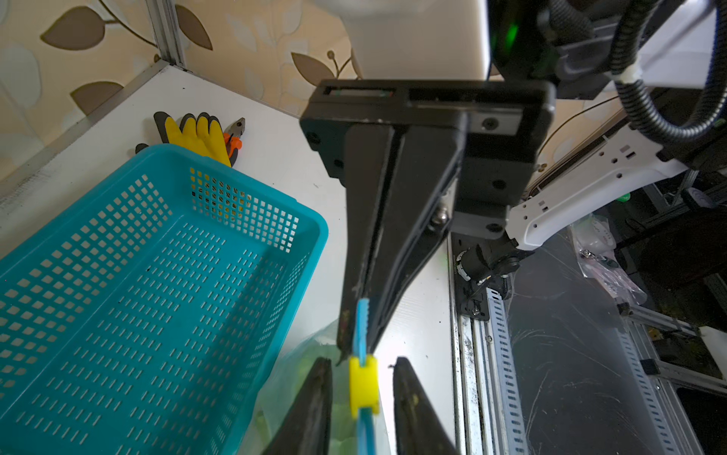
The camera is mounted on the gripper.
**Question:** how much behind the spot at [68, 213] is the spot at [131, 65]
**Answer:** 9.9 in

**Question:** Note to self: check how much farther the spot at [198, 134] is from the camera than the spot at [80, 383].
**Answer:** 6.9 in

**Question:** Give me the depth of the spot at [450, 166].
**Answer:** 3.8 in

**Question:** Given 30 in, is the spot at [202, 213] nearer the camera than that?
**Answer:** yes

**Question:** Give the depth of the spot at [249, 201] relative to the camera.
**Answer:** 14.7 in

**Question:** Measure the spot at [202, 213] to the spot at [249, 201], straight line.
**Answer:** 3.8 in

